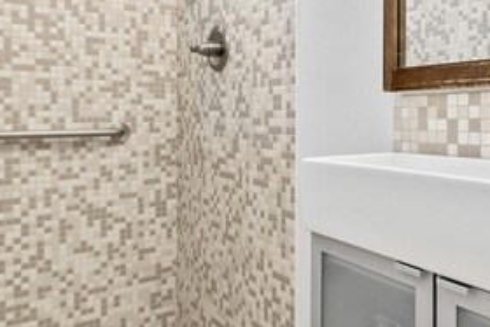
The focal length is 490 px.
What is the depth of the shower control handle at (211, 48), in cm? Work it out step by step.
Endpoints: (197, 44), (221, 71)
Real size ~ 12.7 cm
Apparent size = sqrt((221 - 197)**2 + (71 - 44)**2) = 36 px
Depth = focal length * real size / apparent size = 490 * 12.7 / 36 = 172.9 cm
